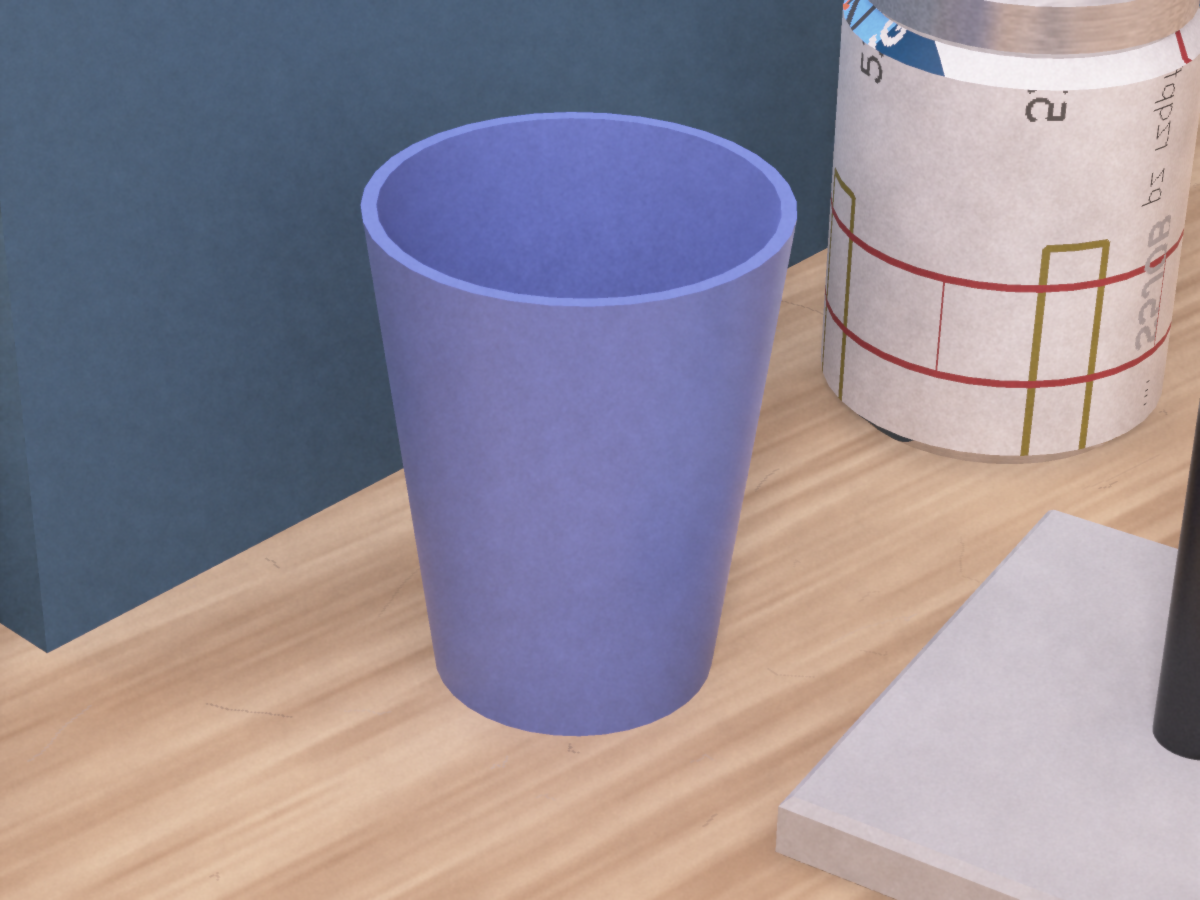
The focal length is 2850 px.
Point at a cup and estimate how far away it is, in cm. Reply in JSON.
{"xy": [576, 401], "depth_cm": 53.0}
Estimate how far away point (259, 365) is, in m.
0.621
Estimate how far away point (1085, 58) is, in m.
0.623
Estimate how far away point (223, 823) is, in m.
0.557
